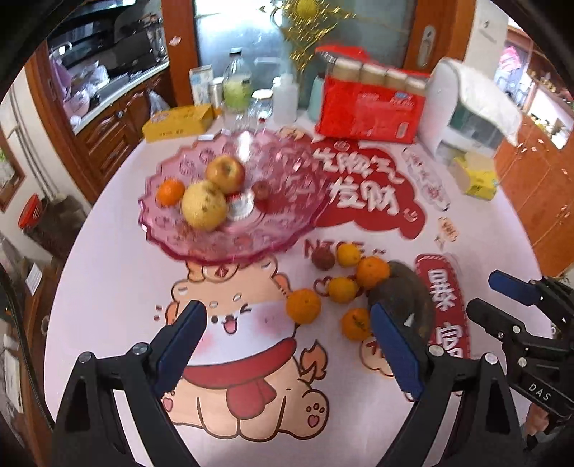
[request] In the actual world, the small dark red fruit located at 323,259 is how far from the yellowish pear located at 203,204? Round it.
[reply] ~17cm
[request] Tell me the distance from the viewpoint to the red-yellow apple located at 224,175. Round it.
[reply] I'd say 31cm.
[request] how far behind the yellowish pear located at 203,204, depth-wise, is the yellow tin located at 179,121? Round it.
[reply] Roughly 17cm farther from the camera.
